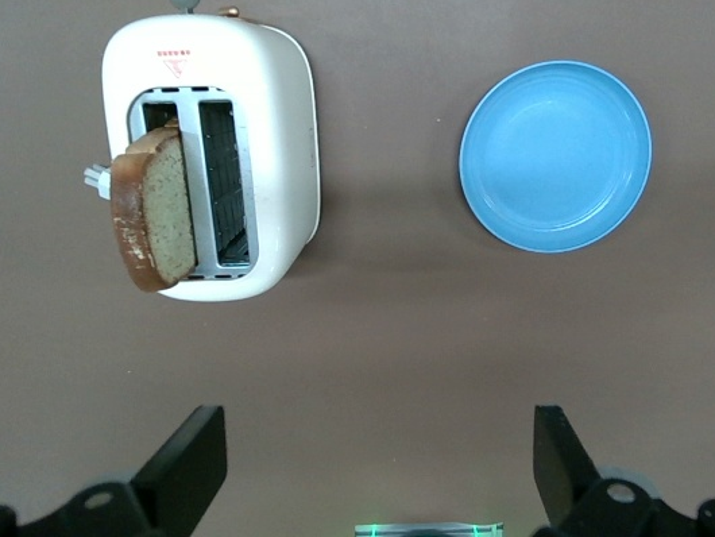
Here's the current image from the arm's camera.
In the photo, the bread slice near (150, 207) appears, relative to the blue plate near (555, 145), more to the left.
Pushing the bread slice near (150, 207) to the blue plate near (555, 145) moves it, in depth from the camera, farther
